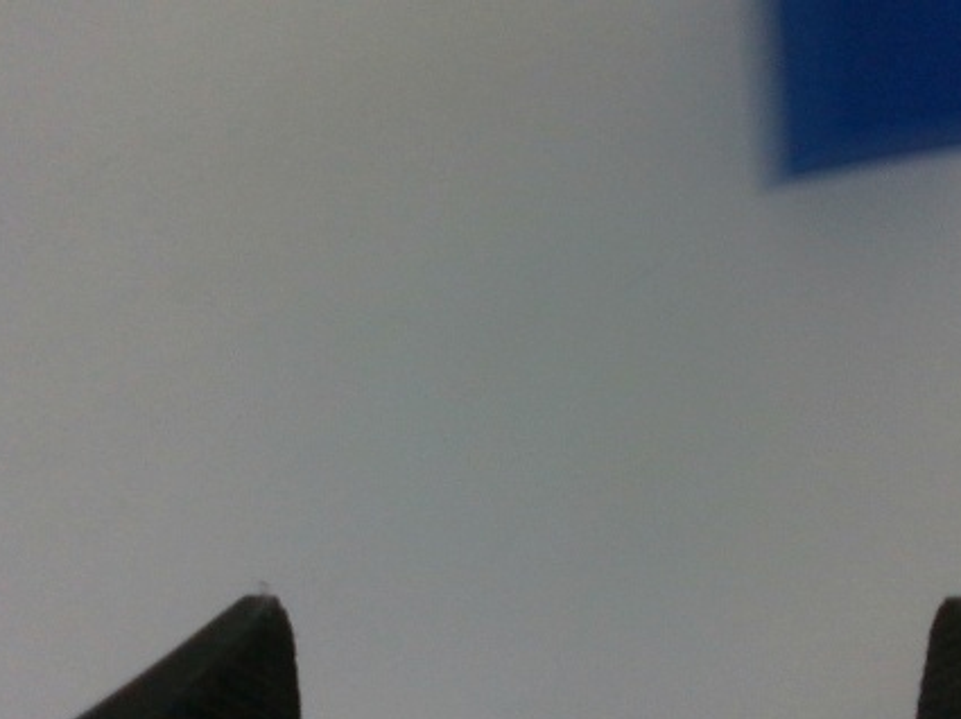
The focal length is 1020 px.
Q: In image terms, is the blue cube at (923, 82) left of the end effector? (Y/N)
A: N
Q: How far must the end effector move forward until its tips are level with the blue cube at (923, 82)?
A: Close to 96 millimeters.
